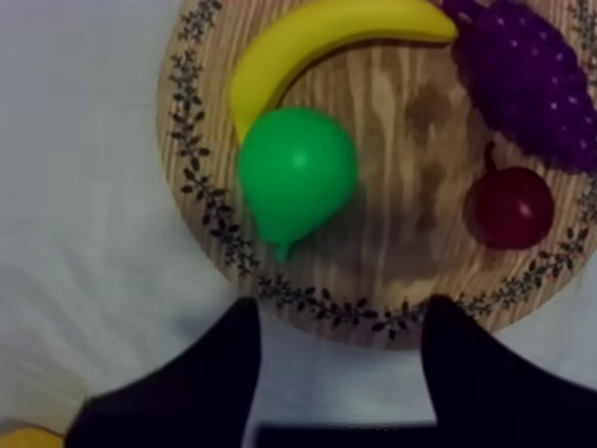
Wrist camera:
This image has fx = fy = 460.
the spot at (188,76) depth estimate = 291 mm
front-most of the spot at (594,256), the pear = The pear
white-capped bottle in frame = False
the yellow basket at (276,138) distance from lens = Not in frame
nearest to cam (the banana at (328,31)|the spot at (29,355)) = The banana at (328,31)
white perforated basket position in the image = Not found
measured depth of the spot at (6,162) = 332 mm
